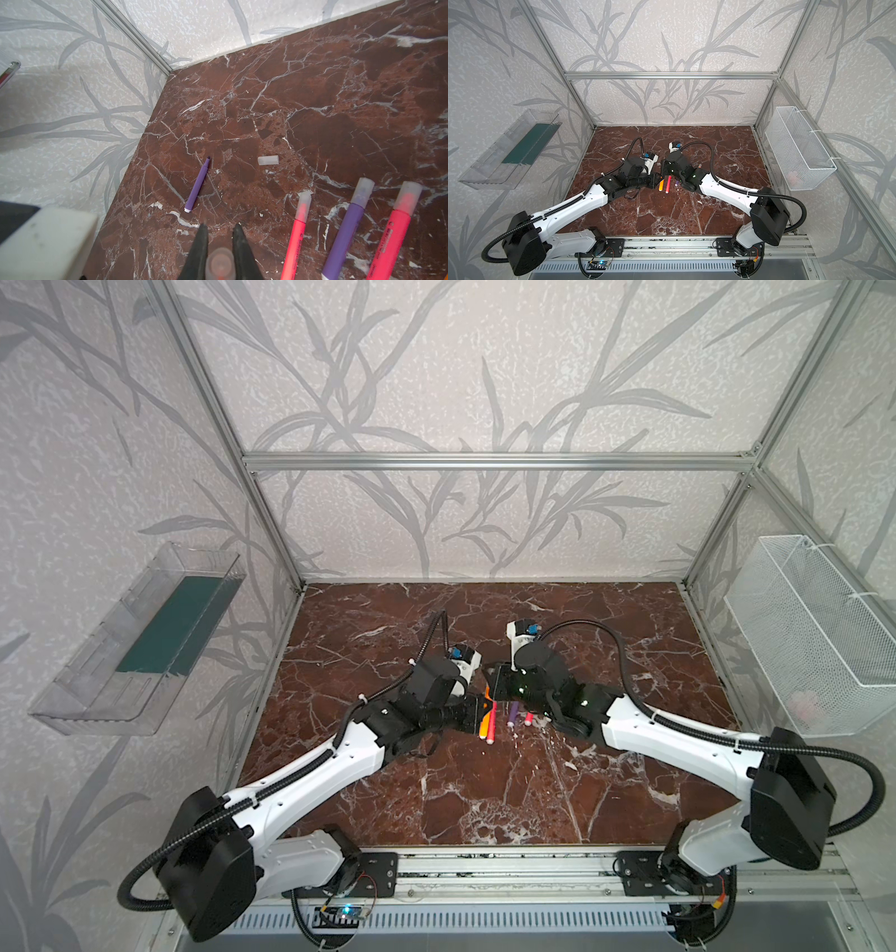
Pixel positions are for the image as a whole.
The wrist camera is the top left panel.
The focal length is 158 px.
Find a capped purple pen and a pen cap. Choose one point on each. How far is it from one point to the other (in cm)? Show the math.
Capped purple pen: pixel (347, 230), depth ≈ 20.2 cm
Pen cap: pixel (219, 264), depth ≈ 6.4 cm
Gap in the image plane ≈ 17.6 cm
Depth gap = 20.2 - 6.4 = 13.8 cm
Total distance = √(gap in the image plane² + depth gap²) = √(17.6² + 13.8²) = 22.4 cm
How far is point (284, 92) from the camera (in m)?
0.34
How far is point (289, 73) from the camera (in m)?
0.36
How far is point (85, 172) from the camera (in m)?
0.51
